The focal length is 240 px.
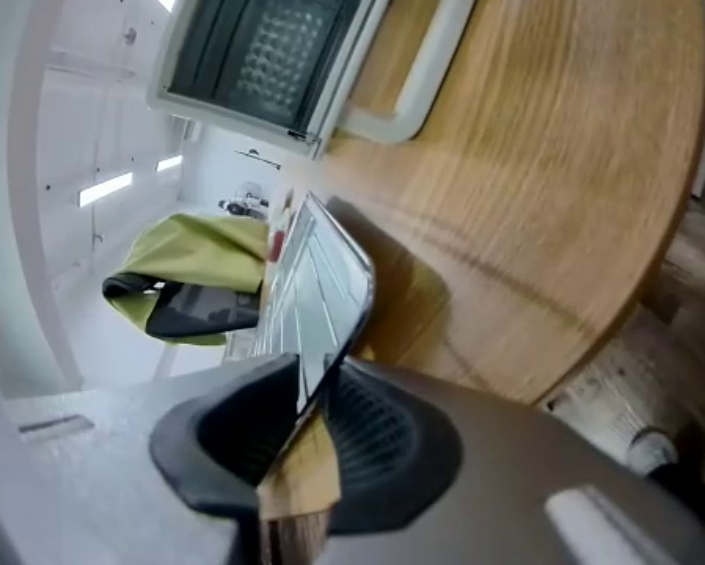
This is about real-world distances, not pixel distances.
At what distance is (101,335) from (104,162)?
8.109ft

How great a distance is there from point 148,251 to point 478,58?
0.753m

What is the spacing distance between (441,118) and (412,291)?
0.091 metres

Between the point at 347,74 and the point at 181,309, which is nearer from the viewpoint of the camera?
the point at 347,74

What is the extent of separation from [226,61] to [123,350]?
126.71 inches

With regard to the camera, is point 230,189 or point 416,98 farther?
point 230,189

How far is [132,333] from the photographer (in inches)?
85.43

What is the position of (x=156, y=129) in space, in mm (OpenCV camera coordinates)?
(-3671, -2812, 2938)

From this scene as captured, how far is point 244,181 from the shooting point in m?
4.633

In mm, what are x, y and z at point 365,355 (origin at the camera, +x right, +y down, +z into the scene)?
(8, 44, 146)

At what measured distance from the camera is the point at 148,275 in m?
0.467

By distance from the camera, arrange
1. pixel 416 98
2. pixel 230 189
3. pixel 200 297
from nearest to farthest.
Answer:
pixel 416 98, pixel 200 297, pixel 230 189

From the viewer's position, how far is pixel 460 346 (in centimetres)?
8.5

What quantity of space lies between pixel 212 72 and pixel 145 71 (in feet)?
14.550

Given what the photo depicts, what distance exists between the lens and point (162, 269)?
0.487 metres

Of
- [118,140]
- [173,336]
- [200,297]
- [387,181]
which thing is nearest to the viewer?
[387,181]

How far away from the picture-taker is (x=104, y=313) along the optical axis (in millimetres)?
2042

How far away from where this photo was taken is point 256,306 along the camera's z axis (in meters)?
0.532

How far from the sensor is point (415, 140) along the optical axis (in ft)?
0.407

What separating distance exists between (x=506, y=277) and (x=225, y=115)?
0.348 metres

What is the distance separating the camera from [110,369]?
1770 mm

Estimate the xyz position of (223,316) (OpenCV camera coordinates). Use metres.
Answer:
(-0.285, 0.084, 0.489)

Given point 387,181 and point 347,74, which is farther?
point 347,74
